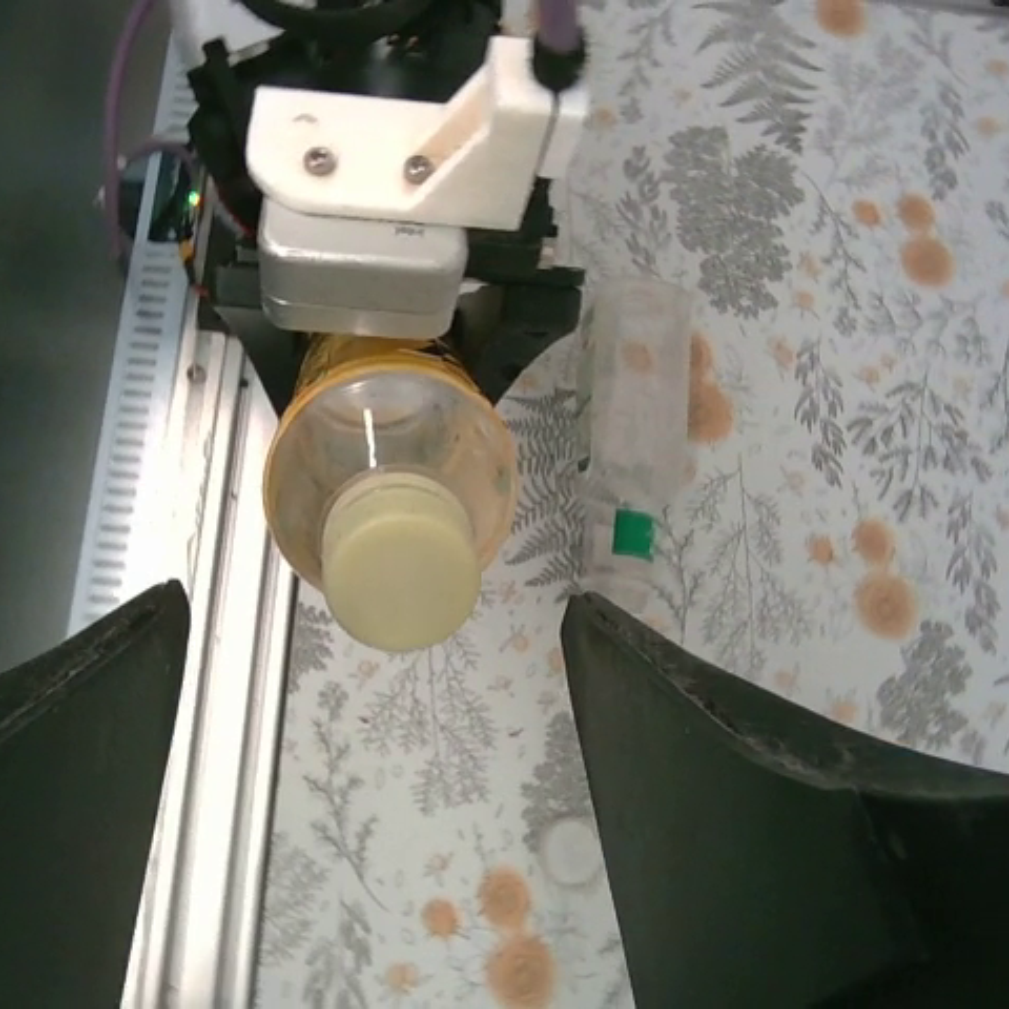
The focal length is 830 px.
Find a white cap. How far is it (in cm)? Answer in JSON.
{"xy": [570, 852], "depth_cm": 48.3}
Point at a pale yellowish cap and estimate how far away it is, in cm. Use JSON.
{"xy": [400, 551], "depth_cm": 16.0}
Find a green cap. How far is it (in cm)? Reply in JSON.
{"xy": [631, 537], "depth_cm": 47.7}
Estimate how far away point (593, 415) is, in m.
0.50
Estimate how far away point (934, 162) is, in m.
0.62
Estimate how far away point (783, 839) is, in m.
0.07
